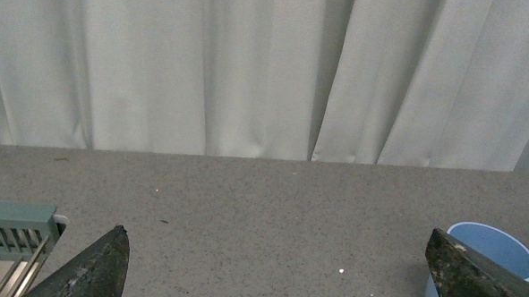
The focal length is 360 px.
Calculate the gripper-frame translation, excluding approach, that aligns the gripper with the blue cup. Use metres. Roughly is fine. Right: 0.26 m / down: 0.19 m
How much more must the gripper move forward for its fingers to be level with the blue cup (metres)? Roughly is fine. Approximately 0.20 m
